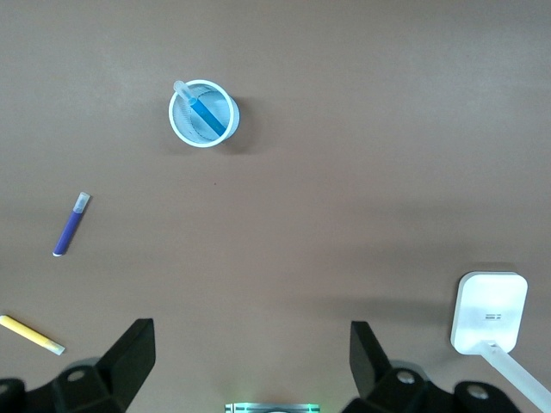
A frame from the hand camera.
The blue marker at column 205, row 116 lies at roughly forty-nine centimetres from the camera.
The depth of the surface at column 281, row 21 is fifty-two centimetres.
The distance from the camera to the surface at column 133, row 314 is sixty-four centimetres.
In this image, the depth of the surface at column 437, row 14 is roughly fifty-one centimetres.
